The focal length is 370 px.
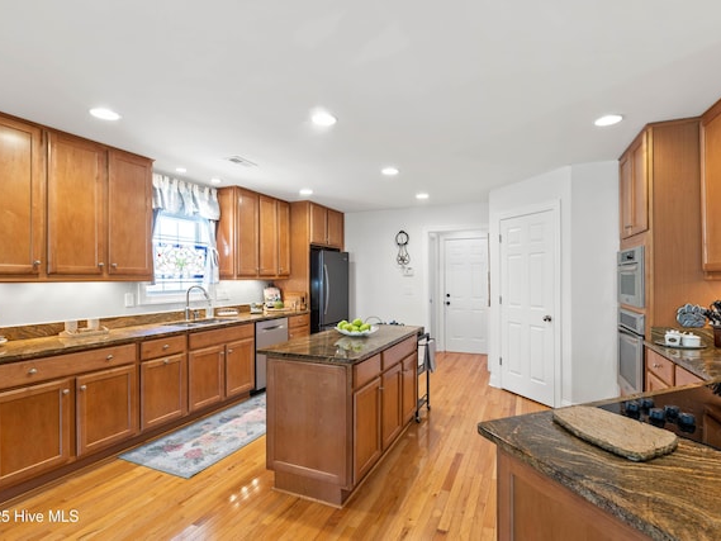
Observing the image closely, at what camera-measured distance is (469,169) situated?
3.58 m

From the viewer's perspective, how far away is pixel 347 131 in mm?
2645

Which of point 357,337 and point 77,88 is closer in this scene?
point 77,88

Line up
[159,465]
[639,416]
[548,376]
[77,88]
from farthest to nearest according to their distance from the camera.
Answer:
[548,376], [159,465], [77,88], [639,416]

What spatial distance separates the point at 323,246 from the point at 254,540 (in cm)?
400

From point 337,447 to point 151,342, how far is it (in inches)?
70.4

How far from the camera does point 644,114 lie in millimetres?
2345

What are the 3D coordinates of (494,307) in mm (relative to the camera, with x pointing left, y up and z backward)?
(-1613, -440, -4416)

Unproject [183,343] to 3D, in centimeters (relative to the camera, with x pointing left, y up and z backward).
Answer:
(151, -63, -322)

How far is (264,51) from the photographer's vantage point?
1709mm

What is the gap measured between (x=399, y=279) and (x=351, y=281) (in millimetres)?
831

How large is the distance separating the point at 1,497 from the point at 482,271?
18.1 ft

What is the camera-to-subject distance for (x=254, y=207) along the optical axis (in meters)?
4.58

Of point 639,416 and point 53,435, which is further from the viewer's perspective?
point 53,435

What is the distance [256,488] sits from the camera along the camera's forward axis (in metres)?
2.31

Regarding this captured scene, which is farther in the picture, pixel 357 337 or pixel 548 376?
pixel 548 376

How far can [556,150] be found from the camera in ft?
9.85

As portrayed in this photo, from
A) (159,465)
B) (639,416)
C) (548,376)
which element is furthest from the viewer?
(548,376)

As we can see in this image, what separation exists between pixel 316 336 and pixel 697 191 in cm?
279

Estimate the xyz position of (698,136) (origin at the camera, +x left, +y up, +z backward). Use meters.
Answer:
(-2.24, 0.89, -2.41)

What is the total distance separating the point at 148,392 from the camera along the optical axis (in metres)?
2.92

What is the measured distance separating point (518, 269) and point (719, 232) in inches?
73.5

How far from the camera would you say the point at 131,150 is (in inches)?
121
